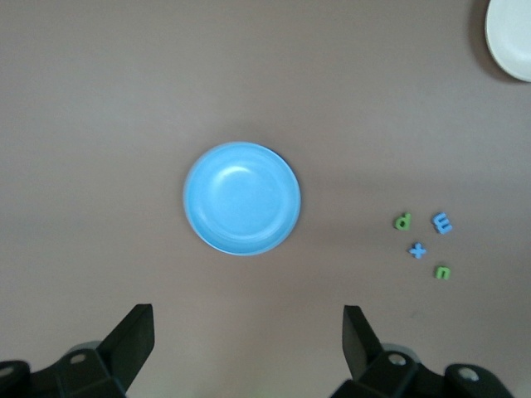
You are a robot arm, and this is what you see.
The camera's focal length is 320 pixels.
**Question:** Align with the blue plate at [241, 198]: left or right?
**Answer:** Left

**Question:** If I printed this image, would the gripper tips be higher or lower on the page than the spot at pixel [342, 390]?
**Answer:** Higher

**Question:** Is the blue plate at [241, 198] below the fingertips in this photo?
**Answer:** No

